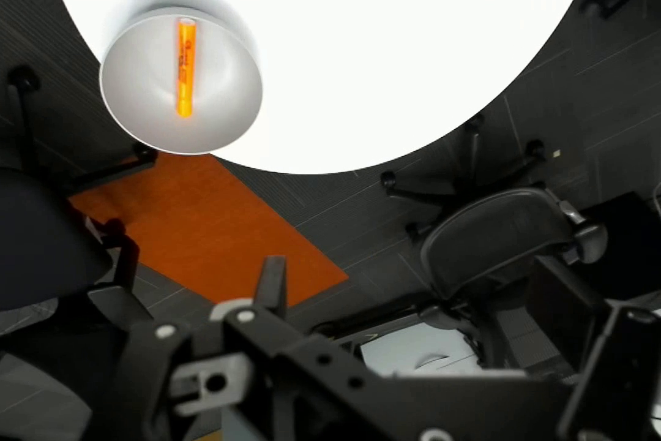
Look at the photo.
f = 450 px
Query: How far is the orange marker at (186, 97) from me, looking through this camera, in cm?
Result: approximately 55 centimetres
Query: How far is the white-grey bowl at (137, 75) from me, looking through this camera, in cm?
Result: approximately 52 centimetres
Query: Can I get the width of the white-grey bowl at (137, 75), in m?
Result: approximately 0.17 metres
